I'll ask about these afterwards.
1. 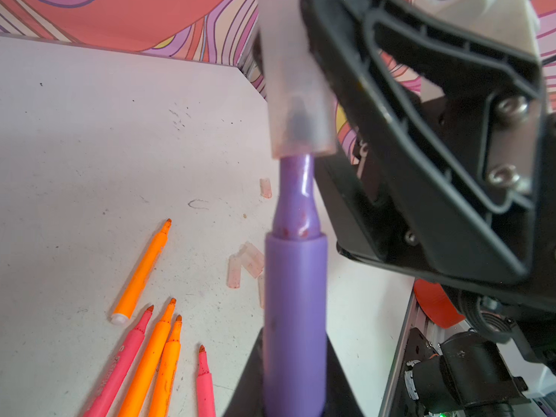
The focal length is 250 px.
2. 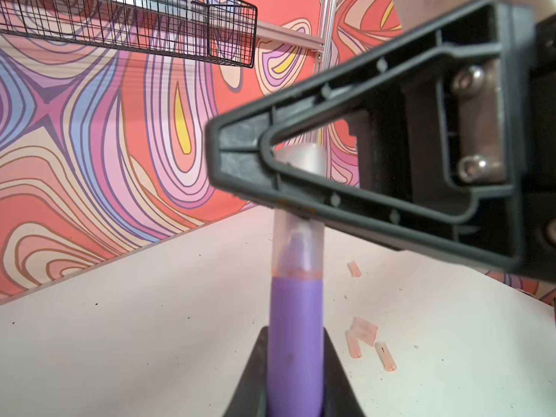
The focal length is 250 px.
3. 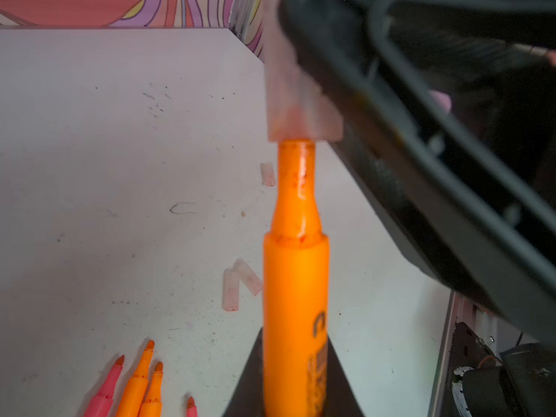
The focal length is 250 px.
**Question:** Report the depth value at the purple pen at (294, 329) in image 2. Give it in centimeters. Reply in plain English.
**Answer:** 6.5 cm, roughly.

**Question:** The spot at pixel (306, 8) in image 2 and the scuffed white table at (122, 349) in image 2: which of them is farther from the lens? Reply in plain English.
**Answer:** The spot at pixel (306, 8) in image 2.

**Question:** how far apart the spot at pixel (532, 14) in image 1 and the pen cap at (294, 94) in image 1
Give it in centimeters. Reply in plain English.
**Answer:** Straight line: 11.7 cm.

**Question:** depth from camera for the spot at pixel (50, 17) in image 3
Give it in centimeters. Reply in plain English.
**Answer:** Looks like 39.9 cm.

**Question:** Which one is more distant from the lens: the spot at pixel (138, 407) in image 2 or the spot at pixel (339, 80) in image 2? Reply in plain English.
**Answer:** The spot at pixel (138, 407) in image 2 is deeper.

